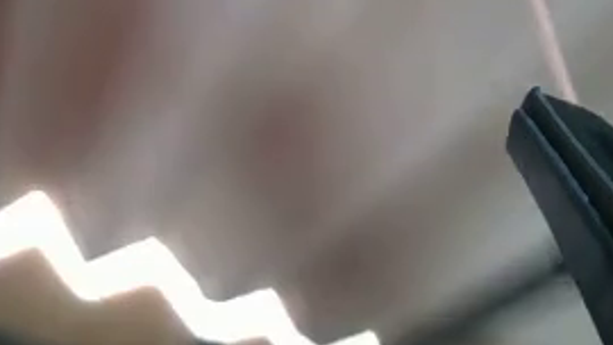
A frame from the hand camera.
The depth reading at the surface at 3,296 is 0.939 metres.
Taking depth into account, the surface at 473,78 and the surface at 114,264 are 0.578 metres apart.
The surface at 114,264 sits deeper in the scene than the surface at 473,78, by 0.325 metres.
